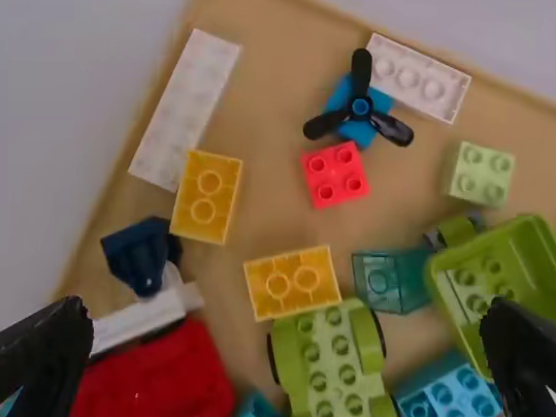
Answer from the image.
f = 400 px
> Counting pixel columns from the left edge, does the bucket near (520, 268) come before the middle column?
no
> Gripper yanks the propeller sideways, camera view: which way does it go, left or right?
left
